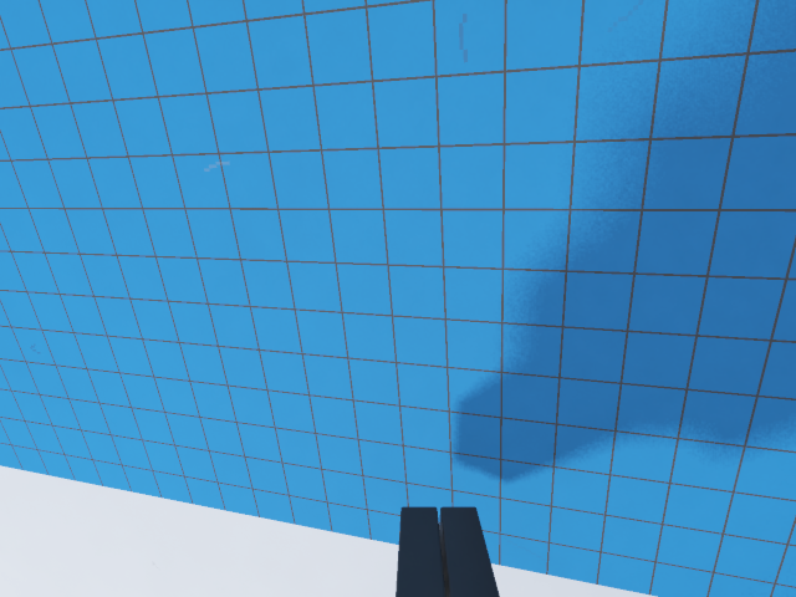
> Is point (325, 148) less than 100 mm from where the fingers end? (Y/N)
Y
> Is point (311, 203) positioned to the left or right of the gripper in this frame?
left
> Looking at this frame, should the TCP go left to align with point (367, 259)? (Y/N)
Y
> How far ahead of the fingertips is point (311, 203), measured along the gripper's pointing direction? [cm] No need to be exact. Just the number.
3
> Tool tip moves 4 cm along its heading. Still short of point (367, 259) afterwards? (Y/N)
N
